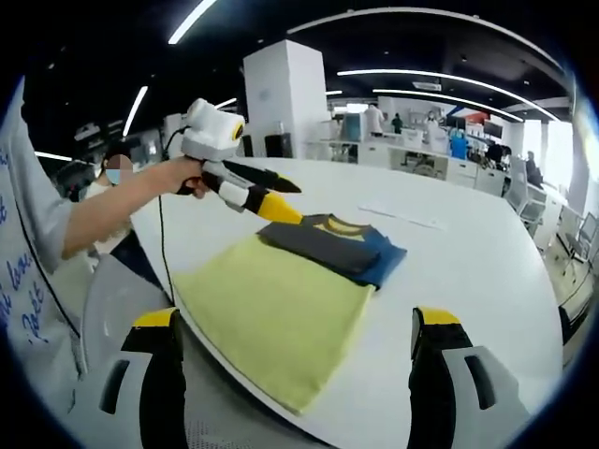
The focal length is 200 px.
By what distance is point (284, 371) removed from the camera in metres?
0.212

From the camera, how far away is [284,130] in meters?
2.902

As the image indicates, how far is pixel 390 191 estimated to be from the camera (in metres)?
0.746

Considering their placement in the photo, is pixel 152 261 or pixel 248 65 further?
pixel 248 65

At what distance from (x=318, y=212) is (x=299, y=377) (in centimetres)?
48.9

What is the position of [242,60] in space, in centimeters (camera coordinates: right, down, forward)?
(-107.2, -333.1, 285.8)

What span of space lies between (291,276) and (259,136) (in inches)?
133.26

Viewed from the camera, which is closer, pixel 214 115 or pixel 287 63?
pixel 214 115

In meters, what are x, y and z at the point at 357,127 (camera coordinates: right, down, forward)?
(0.782, -1.239, 2.211)

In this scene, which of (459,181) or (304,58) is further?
(304,58)

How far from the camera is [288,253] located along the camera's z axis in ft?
1.470

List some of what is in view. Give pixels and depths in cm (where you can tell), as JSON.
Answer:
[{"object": "white table", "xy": [468, 271]}, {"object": "thin white strip", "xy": [402, 217], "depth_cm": 55.1}, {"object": "folded garment", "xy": [335, 245], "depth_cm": 45.3}, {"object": "yellow-green template mat", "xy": [271, 309], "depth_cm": 31.3}]

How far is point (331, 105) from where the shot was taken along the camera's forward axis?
5.394 m

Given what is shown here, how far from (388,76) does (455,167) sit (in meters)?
4.574

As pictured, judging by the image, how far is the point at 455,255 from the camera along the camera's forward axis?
36.5 cm

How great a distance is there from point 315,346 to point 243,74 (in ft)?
13.292

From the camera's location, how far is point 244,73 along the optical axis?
274.9cm

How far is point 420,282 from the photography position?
1.051 ft
